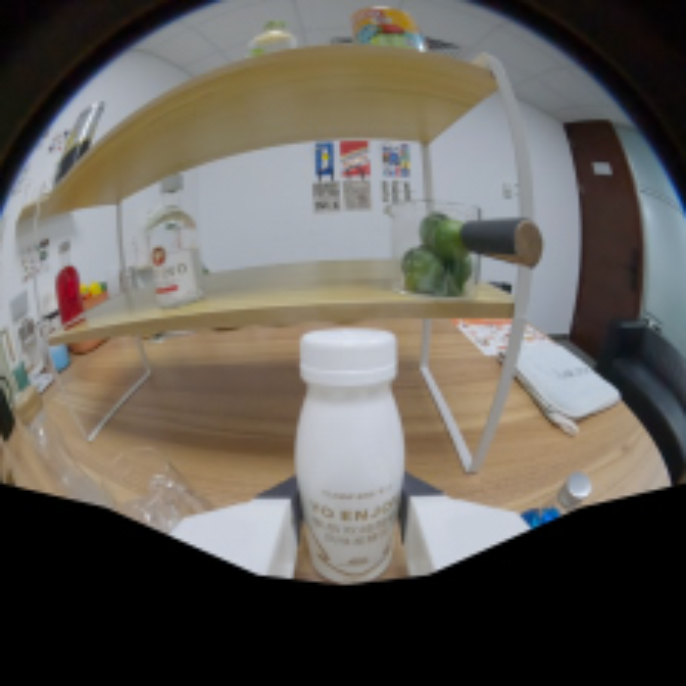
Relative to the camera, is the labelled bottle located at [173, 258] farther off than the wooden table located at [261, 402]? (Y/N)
N
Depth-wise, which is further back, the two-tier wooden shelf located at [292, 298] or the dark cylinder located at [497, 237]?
two-tier wooden shelf
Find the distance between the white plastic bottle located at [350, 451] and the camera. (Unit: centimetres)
8.8
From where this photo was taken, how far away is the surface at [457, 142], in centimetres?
147.3
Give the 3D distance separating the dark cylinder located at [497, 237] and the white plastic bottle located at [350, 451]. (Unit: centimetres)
10.1
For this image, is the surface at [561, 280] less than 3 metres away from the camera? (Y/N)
Y
